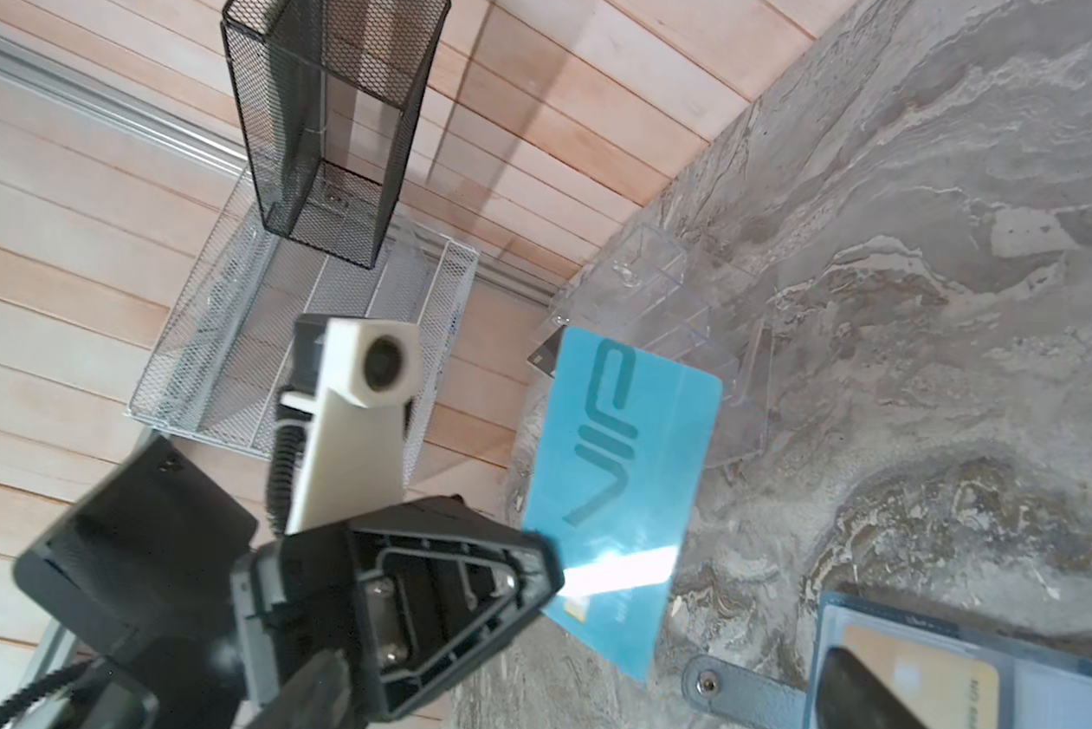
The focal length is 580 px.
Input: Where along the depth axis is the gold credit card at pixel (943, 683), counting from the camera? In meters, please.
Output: Approximately 0.188 m.
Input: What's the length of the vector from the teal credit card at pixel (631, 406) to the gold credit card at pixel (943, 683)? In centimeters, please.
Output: roughly 13.6 cm
